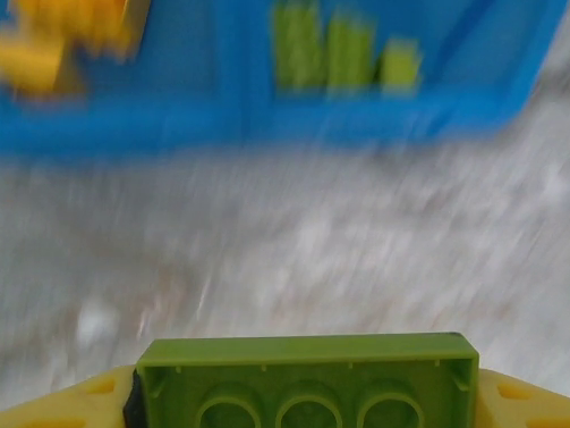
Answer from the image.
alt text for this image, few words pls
Gripper holding green toy brick near blue bin

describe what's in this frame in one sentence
A gripper with yellow fingers holds a green toy brick with its hollow underside facing the camera, above a blurry grey surface with a divided blue bin of green and yellow-orange pieces behind it.

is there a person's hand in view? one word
No

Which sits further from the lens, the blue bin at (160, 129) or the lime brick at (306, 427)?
blue bin

